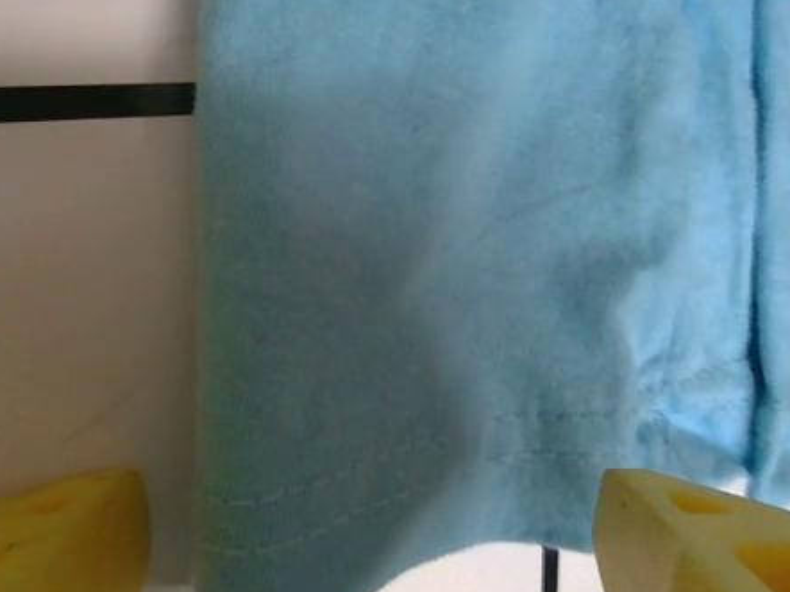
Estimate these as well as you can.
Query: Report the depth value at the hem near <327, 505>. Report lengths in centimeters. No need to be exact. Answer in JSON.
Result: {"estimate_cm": 9}
